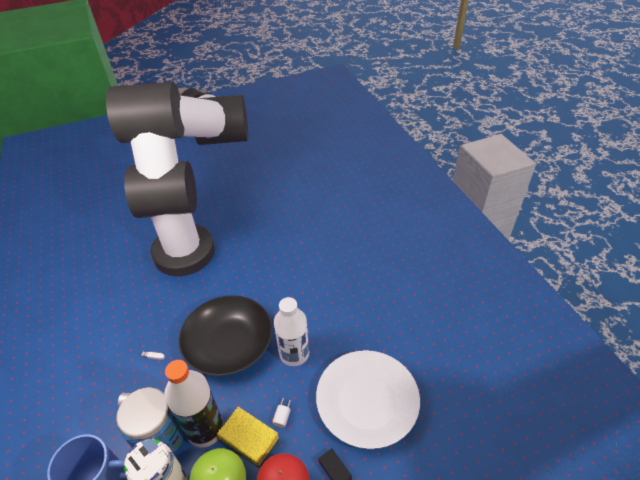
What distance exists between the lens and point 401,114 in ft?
9.332

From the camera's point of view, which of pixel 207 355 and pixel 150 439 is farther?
pixel 207 355

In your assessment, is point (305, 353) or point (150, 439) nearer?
point (150, 439)

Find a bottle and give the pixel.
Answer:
(291,333)

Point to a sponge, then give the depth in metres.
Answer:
(248, 436), 0.785 metres

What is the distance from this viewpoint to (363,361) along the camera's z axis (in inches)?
34.89

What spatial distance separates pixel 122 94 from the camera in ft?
2.836

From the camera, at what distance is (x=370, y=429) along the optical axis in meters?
0.810

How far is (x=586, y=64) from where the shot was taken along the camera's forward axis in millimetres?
3194

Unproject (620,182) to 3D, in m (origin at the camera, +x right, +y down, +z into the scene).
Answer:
(1.469, -0.281, 2.362)

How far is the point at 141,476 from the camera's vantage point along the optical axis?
66.1 cm

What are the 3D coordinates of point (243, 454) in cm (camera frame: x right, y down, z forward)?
(-12.3, 34.4, 77.5)

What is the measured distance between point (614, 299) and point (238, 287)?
62.05 inches

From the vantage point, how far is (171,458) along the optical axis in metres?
0.694

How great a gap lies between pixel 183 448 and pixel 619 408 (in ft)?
2.431

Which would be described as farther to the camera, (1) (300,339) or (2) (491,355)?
(2) (491,355)

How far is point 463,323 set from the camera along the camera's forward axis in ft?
3.130

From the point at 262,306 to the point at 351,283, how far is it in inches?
7.88

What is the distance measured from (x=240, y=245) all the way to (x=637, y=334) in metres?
1.534
